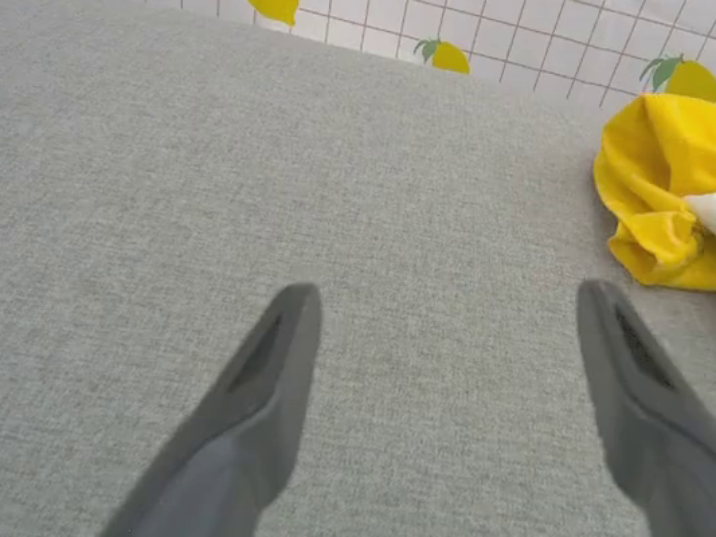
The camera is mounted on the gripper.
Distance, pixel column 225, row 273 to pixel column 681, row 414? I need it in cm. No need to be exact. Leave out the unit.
17
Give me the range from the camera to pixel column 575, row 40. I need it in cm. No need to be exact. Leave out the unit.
83
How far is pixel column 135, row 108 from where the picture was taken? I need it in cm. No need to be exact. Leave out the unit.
29
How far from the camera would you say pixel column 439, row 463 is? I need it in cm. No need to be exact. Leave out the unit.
18
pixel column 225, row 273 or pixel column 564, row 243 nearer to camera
pixel column 225, row 273
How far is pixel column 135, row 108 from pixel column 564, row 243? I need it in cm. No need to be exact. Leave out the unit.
19
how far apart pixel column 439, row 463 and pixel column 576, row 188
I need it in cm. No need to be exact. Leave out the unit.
16
